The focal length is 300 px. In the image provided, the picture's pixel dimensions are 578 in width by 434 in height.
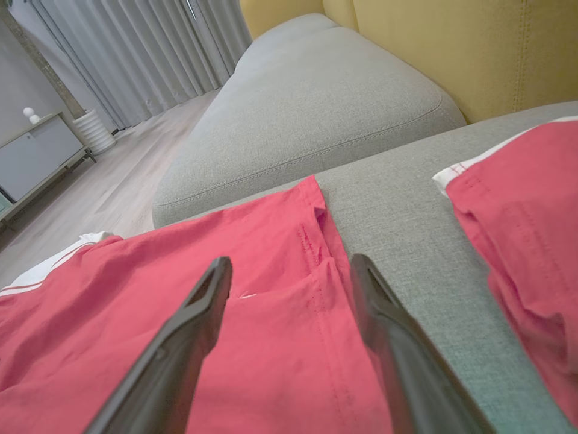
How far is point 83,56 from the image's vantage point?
324.6cm

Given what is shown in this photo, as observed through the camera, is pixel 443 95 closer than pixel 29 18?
Yes

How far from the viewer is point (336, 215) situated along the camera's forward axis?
0.777 ft

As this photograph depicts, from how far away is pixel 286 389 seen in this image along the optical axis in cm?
12.6

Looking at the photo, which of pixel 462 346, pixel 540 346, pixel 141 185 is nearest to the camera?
pixel 540 346

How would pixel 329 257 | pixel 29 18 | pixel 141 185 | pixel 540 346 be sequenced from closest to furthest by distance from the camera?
pixel 540 346, pixel 329 257, pixel 141 185, pixel 29 18

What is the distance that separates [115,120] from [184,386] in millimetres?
4278

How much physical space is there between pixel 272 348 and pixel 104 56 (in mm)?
4085

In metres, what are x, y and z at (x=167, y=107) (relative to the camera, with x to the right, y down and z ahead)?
(-1.419, -1.268, 3.539)

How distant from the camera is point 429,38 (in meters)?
0.540

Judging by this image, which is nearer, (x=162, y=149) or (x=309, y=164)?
(x=309, y=164)

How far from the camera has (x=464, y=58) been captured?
437 mm

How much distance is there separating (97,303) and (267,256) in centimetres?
15.0

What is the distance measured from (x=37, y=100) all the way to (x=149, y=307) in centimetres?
353.0

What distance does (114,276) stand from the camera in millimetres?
247

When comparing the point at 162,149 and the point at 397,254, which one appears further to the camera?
the point at 162,149

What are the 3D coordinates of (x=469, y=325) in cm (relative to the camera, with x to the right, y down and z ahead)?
(8.4, 5.0, 13.4)

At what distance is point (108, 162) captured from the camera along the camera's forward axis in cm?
254.6

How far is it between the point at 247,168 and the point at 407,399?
44.5cm

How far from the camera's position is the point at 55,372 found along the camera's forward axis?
0.588 ft

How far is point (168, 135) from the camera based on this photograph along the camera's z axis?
2.468 m

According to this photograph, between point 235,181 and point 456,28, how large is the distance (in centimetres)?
39.2

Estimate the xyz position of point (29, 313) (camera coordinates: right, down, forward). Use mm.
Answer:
(-239, 88, 258)
